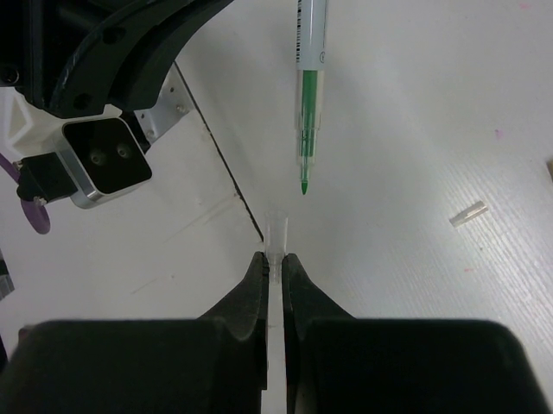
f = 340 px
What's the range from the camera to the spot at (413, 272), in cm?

Approximately 34.1 cm.

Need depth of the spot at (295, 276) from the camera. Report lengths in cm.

Approximately 11.2 cm.

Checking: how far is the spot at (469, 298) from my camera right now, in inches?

Approximately 12.6 in.

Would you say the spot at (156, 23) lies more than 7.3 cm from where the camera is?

Yes.

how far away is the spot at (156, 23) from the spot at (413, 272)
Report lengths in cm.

Approximately 31.1 cm.

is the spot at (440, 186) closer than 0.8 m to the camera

Yes.

